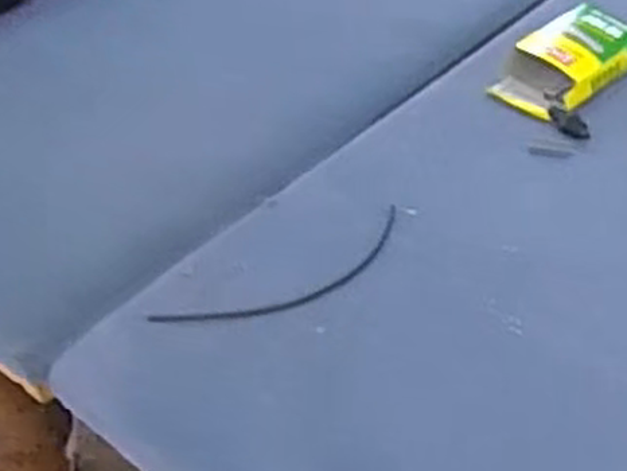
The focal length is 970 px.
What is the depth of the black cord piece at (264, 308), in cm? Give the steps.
Opposite edges: (151, 324), (398, 213)
Real size ≈ 20.8 cm
Size in the image = √((398 − 151)² + (324 − 213)²) = 271 px
Distance = focal length × real size ÷ size in the image = 970 × 20.8 ÷ 271 = 74.5 cm
